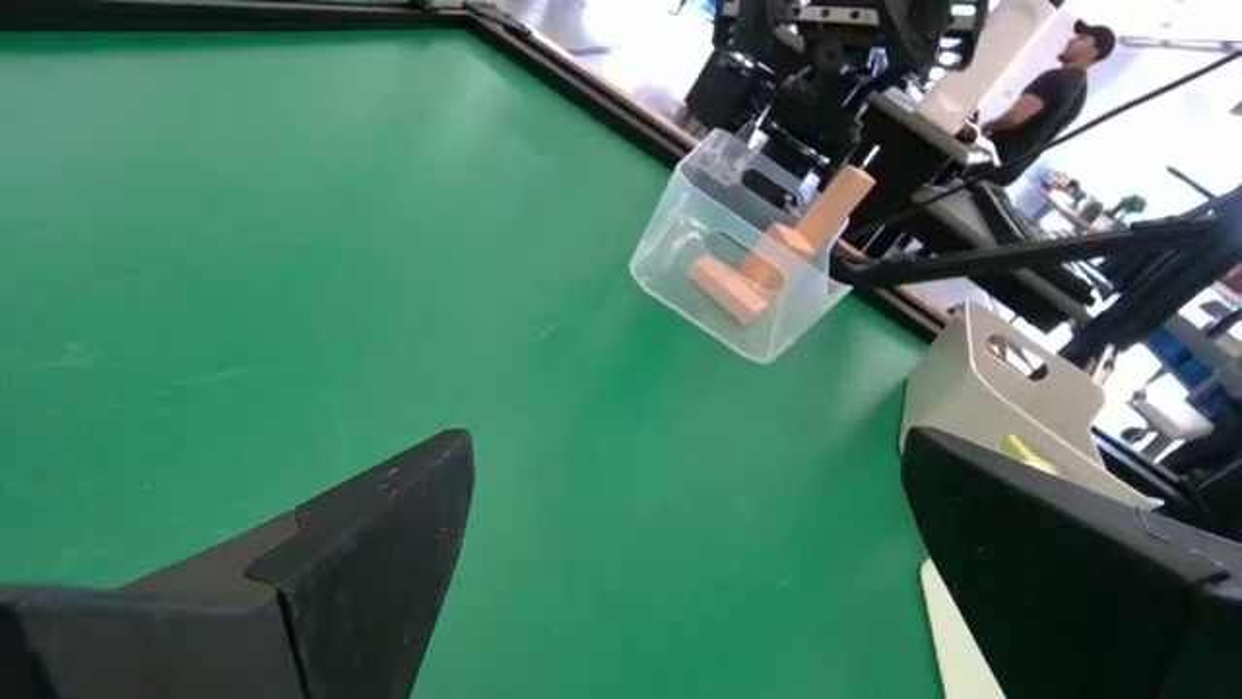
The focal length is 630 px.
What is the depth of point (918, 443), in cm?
10.1
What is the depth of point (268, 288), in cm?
27.1
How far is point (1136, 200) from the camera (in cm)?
431.0
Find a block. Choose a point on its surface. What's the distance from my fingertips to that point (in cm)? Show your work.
Where the fingertips would meet: at (684, 466), depth ~ 11.0 cm
Block: at (730, 290), depth ~ 41.5 cm
Forward = object depth - fingertip depth = 41.5 - 11.0 = 30.5 cm
Right of the fingertips ~ 5.9 cm
Down from the fingertips ~ -6.2 cm
Total distance = sqrt(forward**2 + right**2 + down**2) = sqrt(30.5**2 + 5.9**2 + (-6.2)**2) = 31.7 cm
